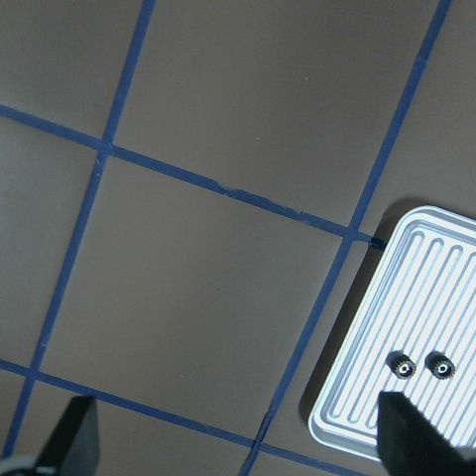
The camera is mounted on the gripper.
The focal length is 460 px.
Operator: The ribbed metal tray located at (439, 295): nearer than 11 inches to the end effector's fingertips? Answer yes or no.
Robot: No
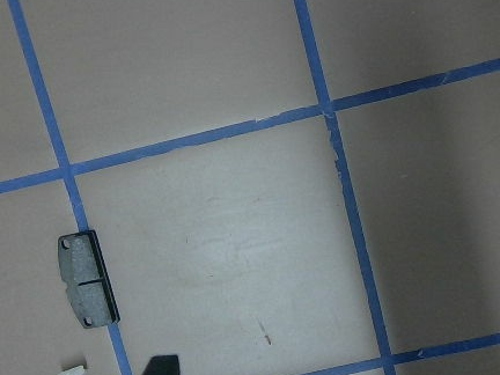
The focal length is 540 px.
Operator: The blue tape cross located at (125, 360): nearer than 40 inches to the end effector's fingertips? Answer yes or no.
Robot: Yes
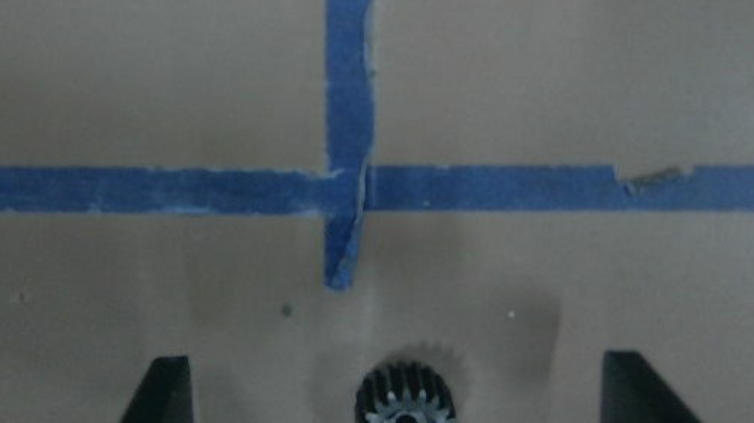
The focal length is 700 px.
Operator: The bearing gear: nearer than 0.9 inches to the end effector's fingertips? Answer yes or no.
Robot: Yes
